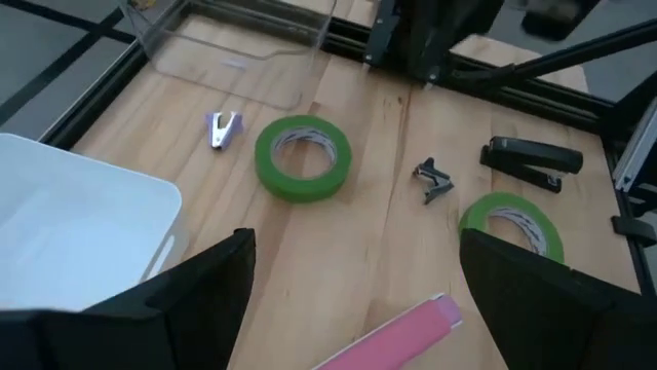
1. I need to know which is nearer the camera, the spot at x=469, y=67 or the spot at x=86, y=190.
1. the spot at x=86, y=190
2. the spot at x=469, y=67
1.
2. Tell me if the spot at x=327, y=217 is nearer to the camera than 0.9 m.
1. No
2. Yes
2.
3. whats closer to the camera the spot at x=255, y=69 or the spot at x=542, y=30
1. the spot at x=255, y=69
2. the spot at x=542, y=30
2.
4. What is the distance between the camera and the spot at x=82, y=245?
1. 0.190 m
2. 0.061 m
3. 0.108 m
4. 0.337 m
4.
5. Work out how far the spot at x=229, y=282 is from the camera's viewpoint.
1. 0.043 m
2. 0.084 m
2.
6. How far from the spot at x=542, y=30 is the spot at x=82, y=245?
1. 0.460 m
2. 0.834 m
1.
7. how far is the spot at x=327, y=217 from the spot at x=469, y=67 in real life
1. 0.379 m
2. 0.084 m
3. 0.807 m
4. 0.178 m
1.
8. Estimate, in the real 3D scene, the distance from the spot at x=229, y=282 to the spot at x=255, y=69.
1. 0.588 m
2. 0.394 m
2.
